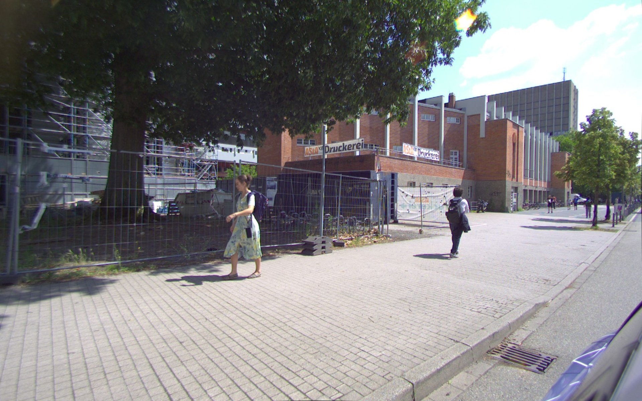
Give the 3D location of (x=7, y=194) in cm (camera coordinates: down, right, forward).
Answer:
(-11, -1654, 1774)

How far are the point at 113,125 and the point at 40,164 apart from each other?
10.3m

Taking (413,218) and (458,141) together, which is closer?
(413,218)

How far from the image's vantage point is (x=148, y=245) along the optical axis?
27.3 feet

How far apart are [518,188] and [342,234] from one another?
3264 centimetres

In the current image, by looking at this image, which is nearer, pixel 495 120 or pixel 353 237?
pixel 353 237

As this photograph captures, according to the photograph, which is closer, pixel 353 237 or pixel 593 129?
pixel 353 237

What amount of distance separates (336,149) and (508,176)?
19113 millimetres

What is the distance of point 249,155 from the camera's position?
45529mm

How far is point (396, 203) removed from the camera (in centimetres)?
1775

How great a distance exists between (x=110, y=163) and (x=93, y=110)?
20.1ft

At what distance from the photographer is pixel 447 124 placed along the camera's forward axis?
34.9 m

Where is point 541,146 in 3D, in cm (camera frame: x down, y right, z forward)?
(-840, 3909, 5778)

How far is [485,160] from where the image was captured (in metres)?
34.0

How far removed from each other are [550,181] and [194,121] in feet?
201

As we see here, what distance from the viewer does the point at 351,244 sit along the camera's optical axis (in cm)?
953

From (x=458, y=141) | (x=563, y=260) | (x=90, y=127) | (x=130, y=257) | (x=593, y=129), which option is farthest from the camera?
(x=458, y=141)

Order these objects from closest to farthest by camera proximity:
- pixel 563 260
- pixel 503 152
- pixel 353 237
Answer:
pixel 563 260 → pixel 353 237 → pixel 503 152

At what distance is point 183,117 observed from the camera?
12.0m

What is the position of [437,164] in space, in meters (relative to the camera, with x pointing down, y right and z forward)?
(-2.64, 10.22, 28.14)

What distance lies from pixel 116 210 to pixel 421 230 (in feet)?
38.4

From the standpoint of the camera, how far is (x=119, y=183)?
12.2 metres

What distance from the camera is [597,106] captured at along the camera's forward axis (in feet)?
58.5
